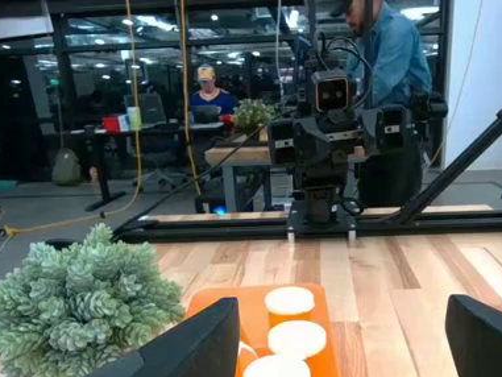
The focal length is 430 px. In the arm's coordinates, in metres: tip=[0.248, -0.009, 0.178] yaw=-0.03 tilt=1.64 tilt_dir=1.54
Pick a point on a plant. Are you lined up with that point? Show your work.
Plant: at (81, 305)
Where the gripper would land if it went straight down: below the image
Error right in the image ≈ -0.178 m
Error up in the image ≈ 0.183 m
Image right, in the arm's axes = (cos(yaw), sin(yaw)) = (cos(-0.03), sin(-0.03)) = (1.000, -0.030)
Image up, in the arm's axes = (-sin(yaw), cos(yaw)) = (0.030, 1.000)
Move = error right · image right + error up · image up = -0.178 · (1.000, -0.030) + 0.183 · (0.030, 1.000) = (-0.173, 0.188) m
Goal = tip + move = (0.248, -0.009) + (-0.173, 0.188) = (0.075, 0.179) m
Length of the move = √((-0.173)² + 0.188²) = 0.255 m
Lined up (within 0.02 m)? 0.255 ≥ 0.02, so no
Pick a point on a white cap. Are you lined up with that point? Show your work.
White cap: at (276, 376)
Where the gripper would land if it went straight down: below the image
Error right in the image ≈ -0.037 m
Error up in the image ≈ 0.156 m
Image right, in the arm's axes = (cos(yaw), sin(yaw)) = (cos(-0.03), sin(-0.03)) = (1.000, -0.030)
Image up, in the arm's axes = (-sin(yaw), cos(yaw)) = (0.030, 1.000)
Move = error right · image right + error up · image up = -0.037 · (1.000, -0.030) + 0.156 · (0.030, 1.000) = (-0.032, 0.157) m
Goal = tip + move = (0.248, -0.009) + (-0.032, 0.157) = (0.216, 0.148) m
Length of the move = √((-0.032)² + 0.157²) = 0.160 m
Lined up (within 0.02 m)? 0.160 ≥ 0.02, so no
